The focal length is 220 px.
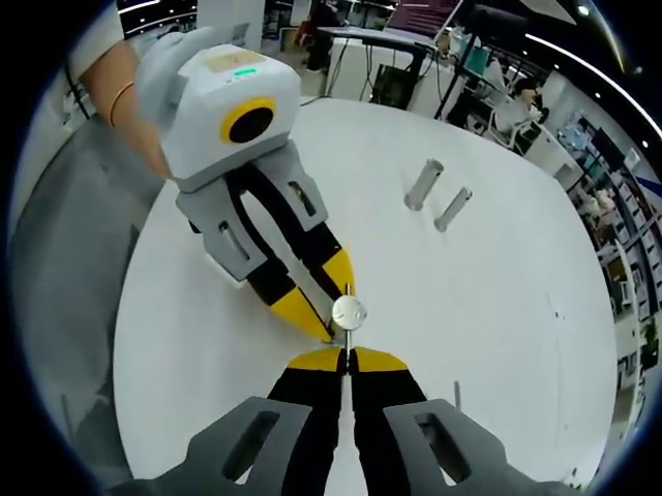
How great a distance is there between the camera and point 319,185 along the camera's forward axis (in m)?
0.244

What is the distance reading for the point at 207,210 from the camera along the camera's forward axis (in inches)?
4.04

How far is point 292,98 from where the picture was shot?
0.079 meters

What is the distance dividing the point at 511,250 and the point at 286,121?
326mm

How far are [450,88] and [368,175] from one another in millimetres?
1728

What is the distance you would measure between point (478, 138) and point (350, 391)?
60.8 cm

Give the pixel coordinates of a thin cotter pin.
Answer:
(350, 342)

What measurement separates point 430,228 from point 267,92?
22.1 centimetres

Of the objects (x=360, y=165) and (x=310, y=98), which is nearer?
(x=360, y=165)

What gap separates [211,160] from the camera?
83 mm

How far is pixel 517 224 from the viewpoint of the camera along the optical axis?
0.948 feet

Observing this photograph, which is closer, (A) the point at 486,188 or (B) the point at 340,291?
(B) the point at 340,291

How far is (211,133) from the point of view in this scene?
0.066 metres

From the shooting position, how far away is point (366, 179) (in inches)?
10.36

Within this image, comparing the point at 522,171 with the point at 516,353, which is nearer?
the point at 516,353

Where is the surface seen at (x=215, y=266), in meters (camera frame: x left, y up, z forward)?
(0.116, -0.013, 0.177)

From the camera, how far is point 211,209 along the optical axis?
0.104m

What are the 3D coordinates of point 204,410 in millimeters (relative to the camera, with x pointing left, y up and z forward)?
(111, -128, 113)
